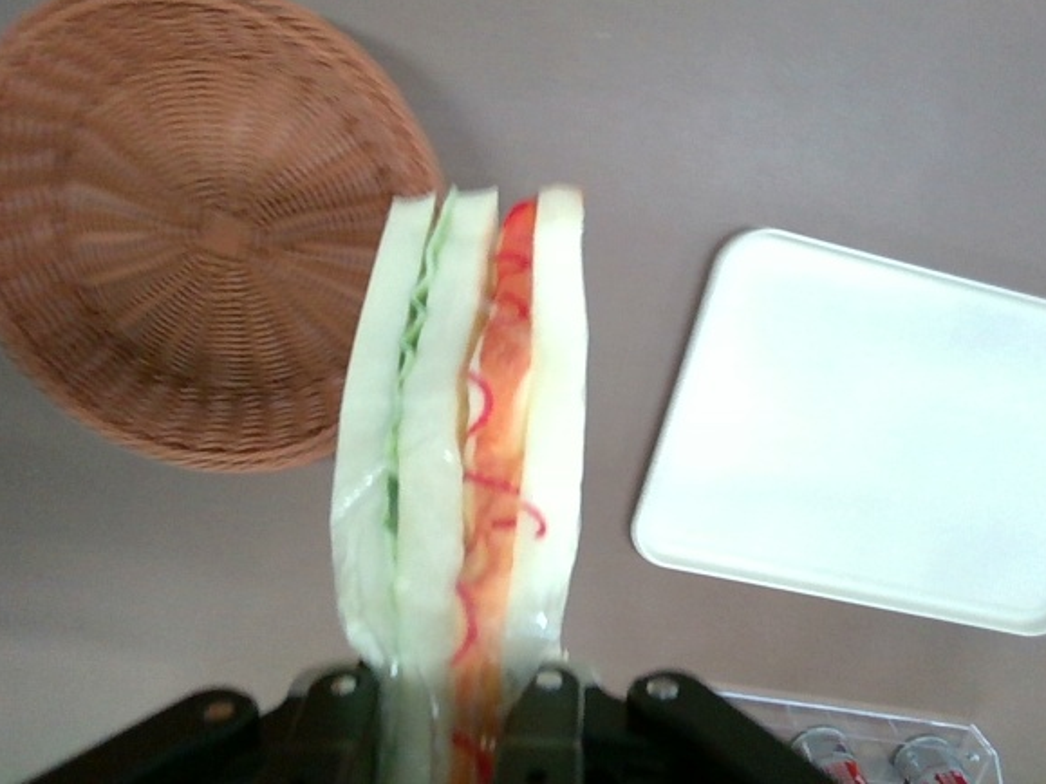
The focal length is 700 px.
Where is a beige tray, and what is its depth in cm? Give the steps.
Pixel: (893, 432)
Endpoints: (856, 604), (941, 273)
Size in the image = √((941 - 856)² + (604 - 273)²) = 342 px
Physical size ≈ 26.9 cm
Distance = focal length × physical size / size in the image = 700 × 26.9 / 342 = 55.1 cm
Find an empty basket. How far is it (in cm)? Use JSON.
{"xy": [170, 215], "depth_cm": 44.5}
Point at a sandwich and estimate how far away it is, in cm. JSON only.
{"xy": [466, 477], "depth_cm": 12.5}
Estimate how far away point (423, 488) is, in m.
0.125
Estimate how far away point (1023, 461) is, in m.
0.530
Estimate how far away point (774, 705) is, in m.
0.588
